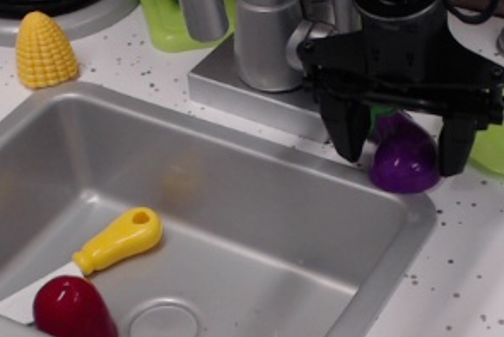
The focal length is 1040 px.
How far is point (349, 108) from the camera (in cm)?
51.4
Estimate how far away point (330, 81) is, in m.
0.506
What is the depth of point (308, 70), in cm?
51.2
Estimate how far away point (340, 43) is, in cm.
50.0
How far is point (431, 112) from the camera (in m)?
0.505
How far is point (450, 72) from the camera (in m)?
0.482
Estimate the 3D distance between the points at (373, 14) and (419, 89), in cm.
6.7
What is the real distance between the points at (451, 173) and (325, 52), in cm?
9.0
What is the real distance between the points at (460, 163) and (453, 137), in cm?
2.0
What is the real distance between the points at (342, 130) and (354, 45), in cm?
4.5
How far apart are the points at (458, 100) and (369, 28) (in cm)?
5.9
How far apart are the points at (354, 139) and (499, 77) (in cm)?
9.0
